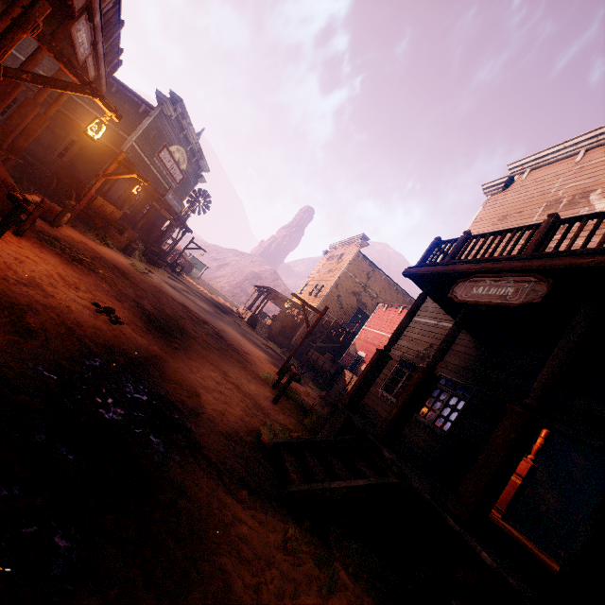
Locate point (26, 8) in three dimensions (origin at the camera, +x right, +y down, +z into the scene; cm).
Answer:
(-379, -405, 416)

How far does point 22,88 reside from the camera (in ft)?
24.1

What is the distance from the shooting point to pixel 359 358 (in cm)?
1945

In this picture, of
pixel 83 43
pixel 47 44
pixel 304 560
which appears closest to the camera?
pixel 304 560

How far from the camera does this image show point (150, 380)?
13.8 ft

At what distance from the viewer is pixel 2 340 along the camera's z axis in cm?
288

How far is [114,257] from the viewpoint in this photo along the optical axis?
11734 millimetres

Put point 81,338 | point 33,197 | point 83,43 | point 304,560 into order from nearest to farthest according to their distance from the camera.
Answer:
1. point 304,560
2. point 81,338
3. point 33,197
4. point 83,43

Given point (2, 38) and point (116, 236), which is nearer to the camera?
point (2, 38)

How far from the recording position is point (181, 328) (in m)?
8.35

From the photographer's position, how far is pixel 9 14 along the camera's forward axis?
555cm

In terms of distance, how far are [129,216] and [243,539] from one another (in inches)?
926

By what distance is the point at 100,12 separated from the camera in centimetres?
659

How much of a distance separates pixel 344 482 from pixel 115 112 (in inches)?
283

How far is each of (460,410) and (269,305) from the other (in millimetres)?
62559

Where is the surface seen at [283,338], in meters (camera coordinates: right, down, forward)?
(-1.66, 3.12, 25.95)

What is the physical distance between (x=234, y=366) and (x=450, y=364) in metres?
6.42

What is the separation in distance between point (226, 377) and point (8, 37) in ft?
21.0

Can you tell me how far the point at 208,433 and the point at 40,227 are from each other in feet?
26.6

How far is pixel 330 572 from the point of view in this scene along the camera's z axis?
2883mm

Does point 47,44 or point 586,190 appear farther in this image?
point 586,190

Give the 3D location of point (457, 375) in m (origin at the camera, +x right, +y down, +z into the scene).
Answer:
(4.45, 2.11, 8.71)

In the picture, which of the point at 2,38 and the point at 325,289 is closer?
the point at 2,38
